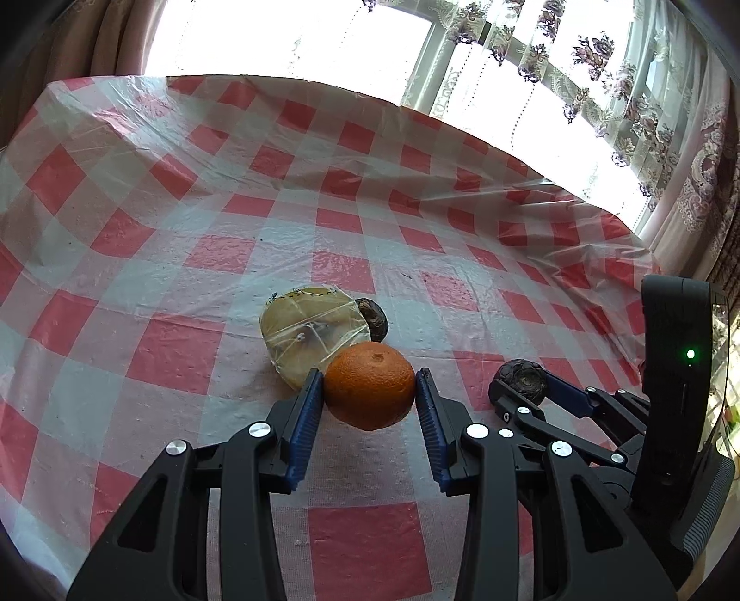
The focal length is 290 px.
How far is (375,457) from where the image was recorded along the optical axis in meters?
0.139

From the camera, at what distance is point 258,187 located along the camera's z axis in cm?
34.5

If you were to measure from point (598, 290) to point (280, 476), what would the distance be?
1.783ft

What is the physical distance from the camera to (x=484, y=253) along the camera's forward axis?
0.418 m

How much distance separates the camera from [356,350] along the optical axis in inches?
4.72

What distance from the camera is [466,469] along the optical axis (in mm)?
64

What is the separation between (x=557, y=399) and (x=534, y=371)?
29 mm

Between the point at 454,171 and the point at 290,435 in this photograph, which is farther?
the point at 454,171

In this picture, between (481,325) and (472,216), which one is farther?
(472,216)

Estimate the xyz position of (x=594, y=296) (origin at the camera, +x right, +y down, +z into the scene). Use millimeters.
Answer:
(392, -19, 390)

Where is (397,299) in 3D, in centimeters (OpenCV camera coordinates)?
(2.3, -0.7, 25.2)

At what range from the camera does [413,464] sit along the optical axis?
0.465 feet

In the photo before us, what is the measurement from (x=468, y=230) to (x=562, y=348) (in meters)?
0.274

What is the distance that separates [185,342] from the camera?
151 millimetres

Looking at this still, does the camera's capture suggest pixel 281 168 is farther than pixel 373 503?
Yes

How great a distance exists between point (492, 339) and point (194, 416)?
246 millimetres

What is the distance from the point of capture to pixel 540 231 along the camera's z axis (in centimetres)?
47.1

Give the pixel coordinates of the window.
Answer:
[301,41]
